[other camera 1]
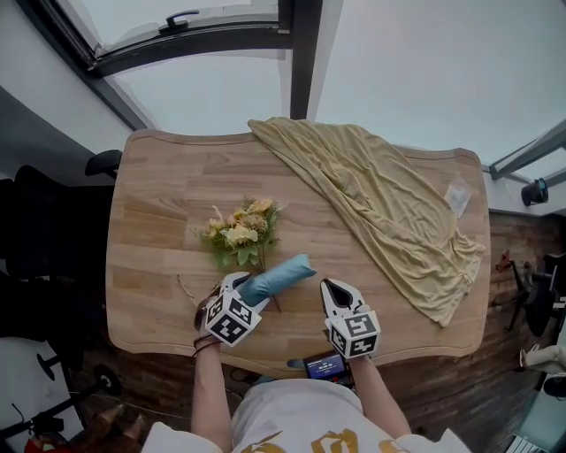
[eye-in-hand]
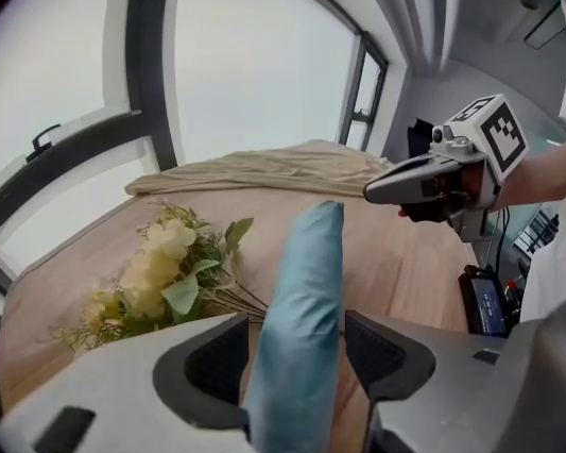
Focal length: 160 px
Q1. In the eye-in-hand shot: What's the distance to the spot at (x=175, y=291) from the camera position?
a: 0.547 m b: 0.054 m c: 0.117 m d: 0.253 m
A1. c

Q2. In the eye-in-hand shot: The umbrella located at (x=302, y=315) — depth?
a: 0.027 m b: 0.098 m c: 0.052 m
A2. b

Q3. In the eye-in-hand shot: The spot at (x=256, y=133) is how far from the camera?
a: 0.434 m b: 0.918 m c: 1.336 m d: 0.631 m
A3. b

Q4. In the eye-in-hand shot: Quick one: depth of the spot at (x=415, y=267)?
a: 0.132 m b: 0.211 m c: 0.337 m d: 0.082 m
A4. b

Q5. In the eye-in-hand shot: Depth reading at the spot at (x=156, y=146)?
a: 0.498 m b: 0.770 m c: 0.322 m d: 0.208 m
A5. a

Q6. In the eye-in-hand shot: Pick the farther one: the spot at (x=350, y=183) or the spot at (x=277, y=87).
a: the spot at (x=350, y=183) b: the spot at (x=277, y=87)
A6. b

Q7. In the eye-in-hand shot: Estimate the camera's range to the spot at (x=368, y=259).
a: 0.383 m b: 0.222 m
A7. b

